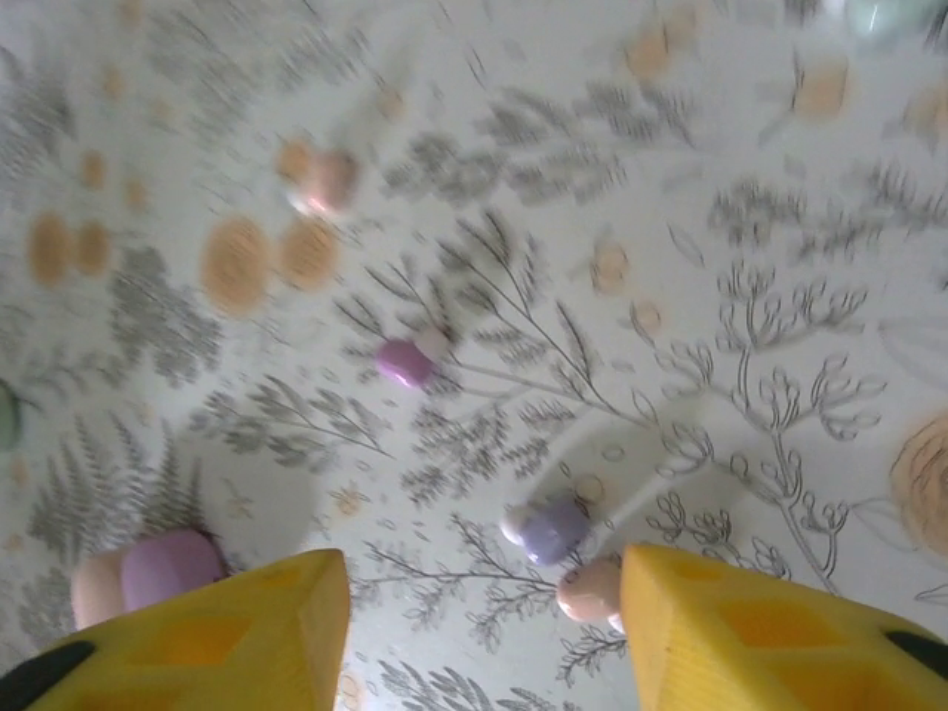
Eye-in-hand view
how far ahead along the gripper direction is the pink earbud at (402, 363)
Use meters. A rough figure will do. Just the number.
0.10
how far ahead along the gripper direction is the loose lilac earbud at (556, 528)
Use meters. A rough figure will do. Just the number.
0.06
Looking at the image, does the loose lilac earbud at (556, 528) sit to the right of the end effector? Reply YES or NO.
YES.
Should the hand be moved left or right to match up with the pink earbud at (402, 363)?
left
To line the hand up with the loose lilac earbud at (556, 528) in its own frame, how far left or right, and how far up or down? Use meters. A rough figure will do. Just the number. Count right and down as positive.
[0.02, 0.05]
